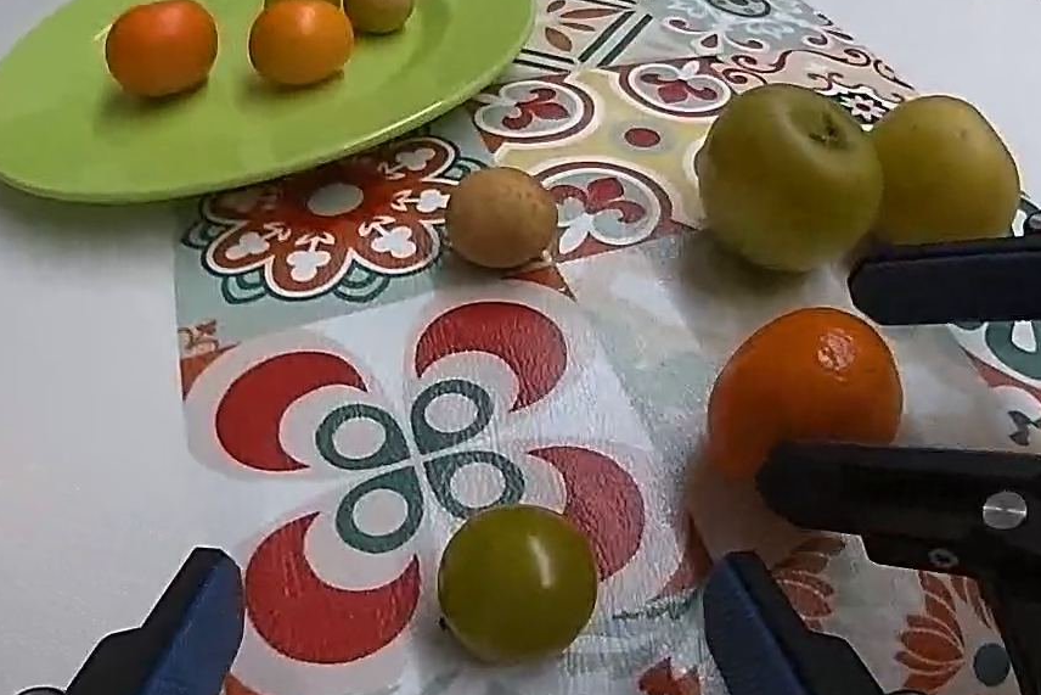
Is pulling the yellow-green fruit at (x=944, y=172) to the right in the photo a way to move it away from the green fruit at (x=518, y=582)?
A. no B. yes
B.
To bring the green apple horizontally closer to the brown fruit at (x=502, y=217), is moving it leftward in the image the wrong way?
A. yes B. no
B.
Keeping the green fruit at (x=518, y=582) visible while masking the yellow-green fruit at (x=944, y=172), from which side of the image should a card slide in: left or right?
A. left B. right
B.
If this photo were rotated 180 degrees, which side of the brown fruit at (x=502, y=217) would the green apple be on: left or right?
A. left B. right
A.
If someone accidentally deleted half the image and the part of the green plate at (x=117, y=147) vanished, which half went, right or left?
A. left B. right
A.
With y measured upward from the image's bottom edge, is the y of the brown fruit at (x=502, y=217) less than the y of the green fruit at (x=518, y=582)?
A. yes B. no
B.
